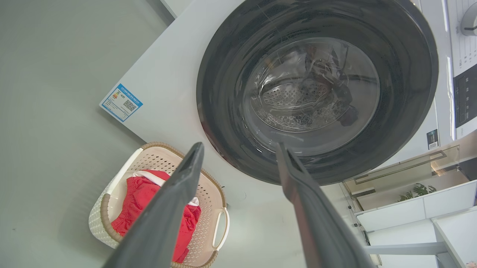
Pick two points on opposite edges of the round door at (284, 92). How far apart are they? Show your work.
Actual size: about 44.7 cm
Edges: (196, 92), (434, 92)
Size in the image = 434 - 196 = 238 px
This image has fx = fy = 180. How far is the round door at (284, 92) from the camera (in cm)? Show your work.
Distance = focal length * actual size / size in the image = 180 * 44.7 / 238 = 33.8 cm
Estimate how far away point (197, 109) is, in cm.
43.1
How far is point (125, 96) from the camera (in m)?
0.44
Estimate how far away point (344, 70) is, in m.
0.36
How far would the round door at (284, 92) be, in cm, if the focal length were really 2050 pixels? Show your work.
Distance = focal length * actual size / size in the image = 2050 * 44.7 / 238 = 385.0 cm
